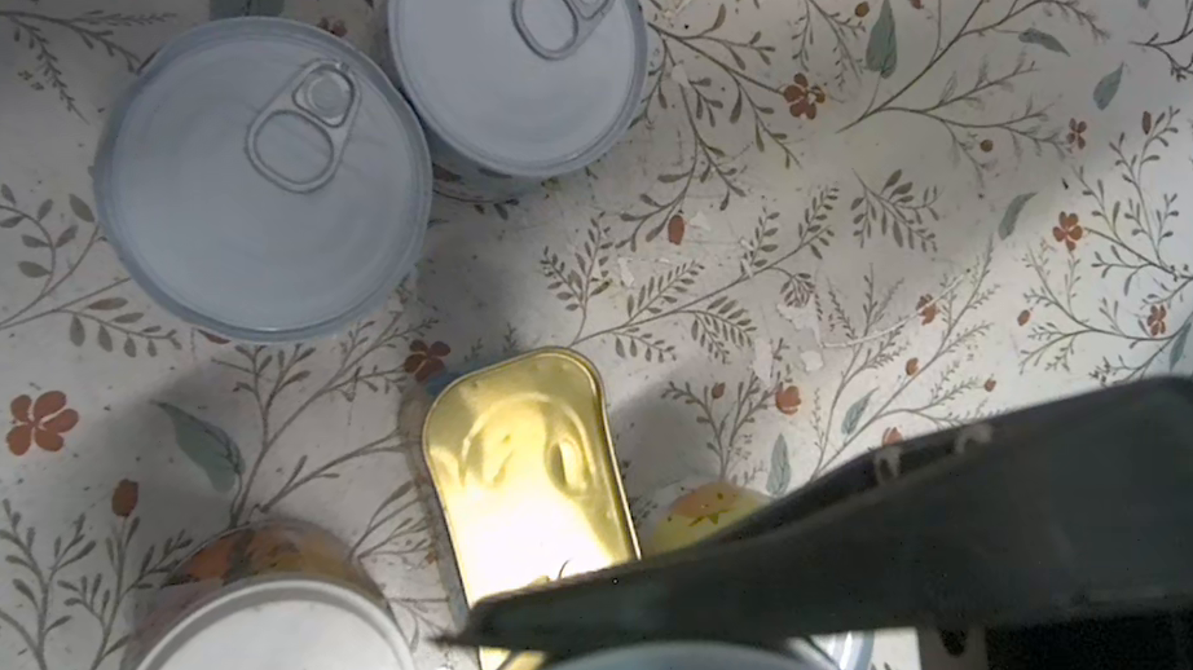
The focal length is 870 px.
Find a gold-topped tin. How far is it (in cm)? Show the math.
Location: (516, 421)
Edges: (437, 494), (612, 447)
Apparent span = sqrt((612 - 437)**2 + (494 - 447)**2) = 181 px
Real span ~ 5.2 cm
Depth = focal length * real span / apparent span = 870 * 5.2 / 181 = 25.0 cm
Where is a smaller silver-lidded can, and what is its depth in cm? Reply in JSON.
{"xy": [516, 32], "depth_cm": 24.3}
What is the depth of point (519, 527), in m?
0.251
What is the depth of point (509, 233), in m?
0.302
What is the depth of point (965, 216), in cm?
39.9
